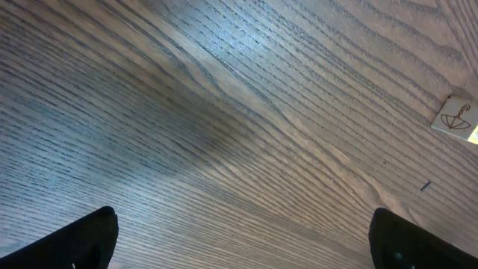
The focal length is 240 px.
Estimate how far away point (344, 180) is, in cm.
21.2
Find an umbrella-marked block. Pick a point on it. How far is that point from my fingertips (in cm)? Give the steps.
Where the fingertips would meet: pixel (237, 221), depth ~ 9.5 cm
Umbrella-marked block: pixel (453, 118), depth ~ 20.1 cm
Ahead = object depth - fingertip depth = 20.1 - 9.5 = 10.6 cm
Right of the fingertips ~ 18.0 cm
Down from the fingertips ~ -4.8 cm
Total distance = sqrt(ahead**2 + right**2 + down**2) = sqrt(10.6**2 + 18.0**2 + (-4.8)**2) = 21.4 cm
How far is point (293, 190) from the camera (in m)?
0.20
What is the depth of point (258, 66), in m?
0.15
